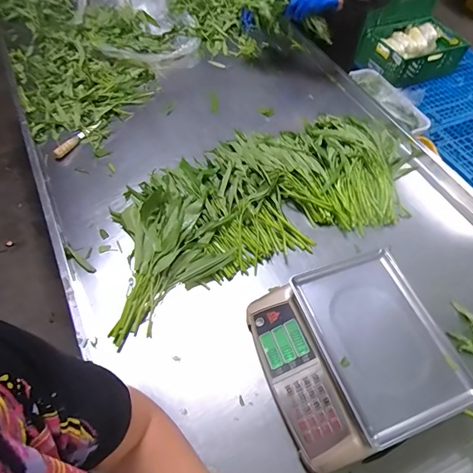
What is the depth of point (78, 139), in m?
0.972
